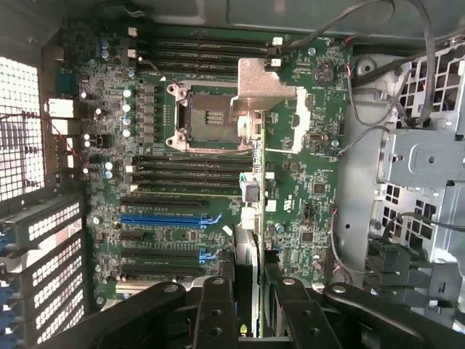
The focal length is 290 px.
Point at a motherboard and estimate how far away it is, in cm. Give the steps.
Pixel: (212, 137)
Edges: (188, 284), (206, 29)
Size in the image = √((206 − 188)² + (284 − 29)²) = 256 px
Real size ≈ 28.5 cm
Depth = focal length × real size ÷ size in the image = 290 × 28.5 ÷ 256 = 32.3 cm
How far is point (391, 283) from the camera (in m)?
0.267
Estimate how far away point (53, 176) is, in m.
0.289
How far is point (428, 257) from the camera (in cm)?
26.4
